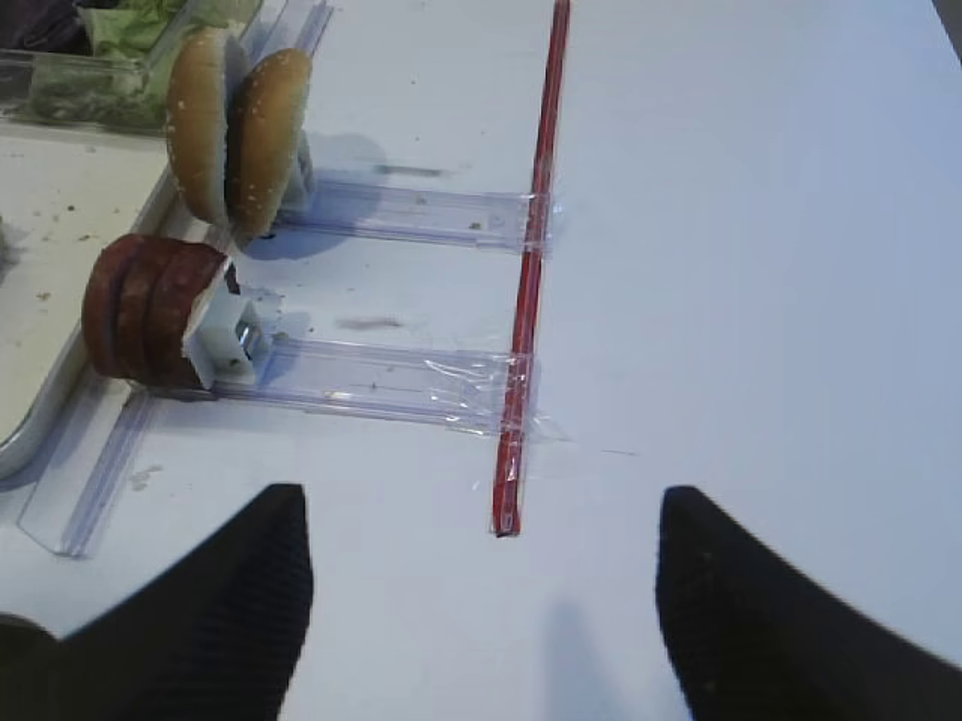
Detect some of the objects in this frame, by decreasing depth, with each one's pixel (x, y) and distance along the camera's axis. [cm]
- green lettuce: [62, 89], 42.7 cm
- clear plastic container: [122, 86], 41.7 cm
- white tray: [66, 196], 40.3 cm
- clear plastic rail: [87, 463], 31.2 cm
- red stick: [508, 475], 30.9 cm
- brown burger patty: [194, 266], 30.3 cm
- brown burger patty: [139, 286], 29.2 cm
- brown burger patty: [102, 292], 28.8 cm

